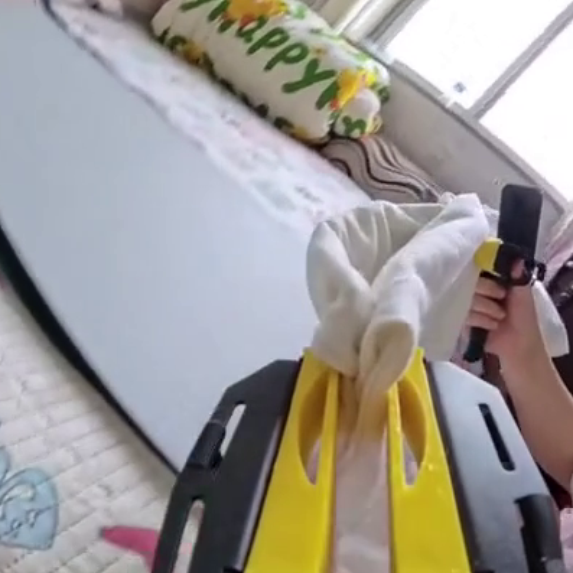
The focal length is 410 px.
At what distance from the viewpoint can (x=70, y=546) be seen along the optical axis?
0.171 meters

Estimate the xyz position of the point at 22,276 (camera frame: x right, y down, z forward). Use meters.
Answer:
(-0.213, -0.013, 0.295)

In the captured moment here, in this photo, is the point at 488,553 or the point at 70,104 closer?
the point at 488,553

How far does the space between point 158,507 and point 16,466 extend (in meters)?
0.087

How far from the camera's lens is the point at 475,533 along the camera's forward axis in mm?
58

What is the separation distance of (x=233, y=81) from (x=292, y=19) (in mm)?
376

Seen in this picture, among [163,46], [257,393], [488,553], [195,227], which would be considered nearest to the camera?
[488,553]

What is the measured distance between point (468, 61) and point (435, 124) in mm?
549

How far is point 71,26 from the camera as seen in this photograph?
3.625ft

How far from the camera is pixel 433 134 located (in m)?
1.895

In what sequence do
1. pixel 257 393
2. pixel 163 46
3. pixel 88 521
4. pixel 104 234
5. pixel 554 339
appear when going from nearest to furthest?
pixel 257 393 < pixel 88 521 < pixel 104 234 < pixel 554 339 < pixel 163 46

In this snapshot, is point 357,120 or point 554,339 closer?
point 554,339

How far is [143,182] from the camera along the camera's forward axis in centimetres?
51.7

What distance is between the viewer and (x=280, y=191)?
35.33 inches

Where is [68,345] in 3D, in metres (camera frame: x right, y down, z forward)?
(-0.160, 0.038, 0.275)

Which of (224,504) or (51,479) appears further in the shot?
(51,479)

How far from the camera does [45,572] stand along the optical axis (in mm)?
153

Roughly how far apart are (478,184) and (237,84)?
3.968ft

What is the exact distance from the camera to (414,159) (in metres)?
1.942

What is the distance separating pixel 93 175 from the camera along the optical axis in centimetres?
46.1

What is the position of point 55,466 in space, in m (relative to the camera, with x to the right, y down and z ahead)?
(-0.138, 0.098, 0.203)

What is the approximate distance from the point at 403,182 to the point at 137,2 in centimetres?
163.9

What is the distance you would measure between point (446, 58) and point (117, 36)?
68.14 inches
